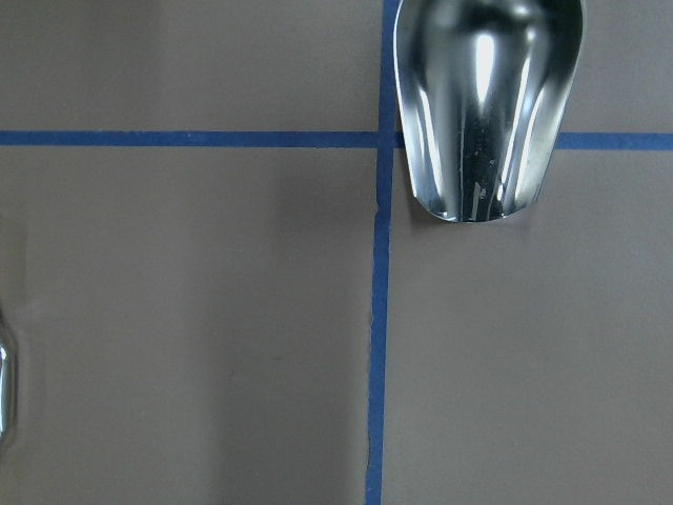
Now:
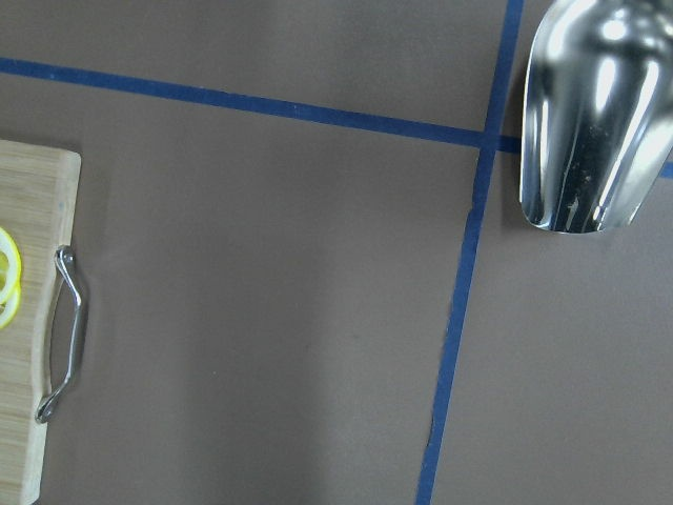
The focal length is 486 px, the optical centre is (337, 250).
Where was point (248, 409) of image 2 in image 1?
[181, 447]
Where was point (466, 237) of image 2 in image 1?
[376, 240]
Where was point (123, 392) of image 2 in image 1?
[58, 442]
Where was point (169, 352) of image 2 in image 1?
[98, 396]
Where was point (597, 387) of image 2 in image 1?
[541, 383]
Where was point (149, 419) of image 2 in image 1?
[86, 467]
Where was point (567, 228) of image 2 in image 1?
[474, 216]
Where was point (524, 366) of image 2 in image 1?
[457, 369]
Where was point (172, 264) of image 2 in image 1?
[91, 306]
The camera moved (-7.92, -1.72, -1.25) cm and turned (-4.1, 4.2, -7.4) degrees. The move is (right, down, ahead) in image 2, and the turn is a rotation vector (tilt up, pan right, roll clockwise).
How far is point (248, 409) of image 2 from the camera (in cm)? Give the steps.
In image 1: (181, 447)
Lens distortion: small
Without the rotation = (181, 447) rotated by (4.1, -4.2, 7.4) degrees = (123, 389)
Parallax in x = 123 - 248 = -125 px
Pixels from centre = 123 - 337 = -214 px
Depth = (focal length * move right - pixels from centre * move ahead) / parallax = (486 * (-7.92) - (-214) * (-1.25)) / (-125) = (-3849.12 - 267.5) / (-125) = -4116.62 / (-125) = 32.9 cm
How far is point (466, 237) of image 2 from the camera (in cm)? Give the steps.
In image 1: (376, 240)
Lens distortion: small
Without the rotation = (376, 240) rotated by (4.1, -4.2, 7.4) degrees = (344, 208)
Parallax in x = 344 - 466 = -122 px
Pixels from centre = 344 - 337 = 7 px
Depth = (focal length * move right - pixels from centre * move ahead) / parallax = (486 * (-7.92) - 7 * (-1.25)) / (-122) = (-3849.12 - (-8.75)) / (-122) = -3840.37 / (-122) = 31.5 cm
